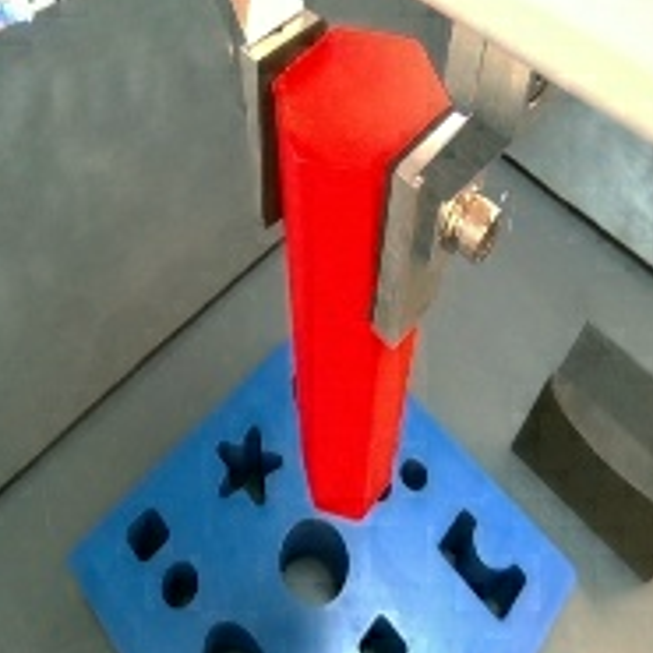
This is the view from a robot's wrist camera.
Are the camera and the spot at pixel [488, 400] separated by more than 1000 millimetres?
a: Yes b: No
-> b
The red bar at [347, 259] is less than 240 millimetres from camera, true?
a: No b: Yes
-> b
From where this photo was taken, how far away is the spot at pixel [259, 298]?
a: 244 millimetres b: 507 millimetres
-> b
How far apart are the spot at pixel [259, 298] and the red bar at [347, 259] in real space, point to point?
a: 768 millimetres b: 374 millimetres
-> b
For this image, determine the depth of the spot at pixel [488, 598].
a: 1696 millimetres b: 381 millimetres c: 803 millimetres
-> b
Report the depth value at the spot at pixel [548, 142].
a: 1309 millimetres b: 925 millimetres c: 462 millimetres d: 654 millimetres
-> d
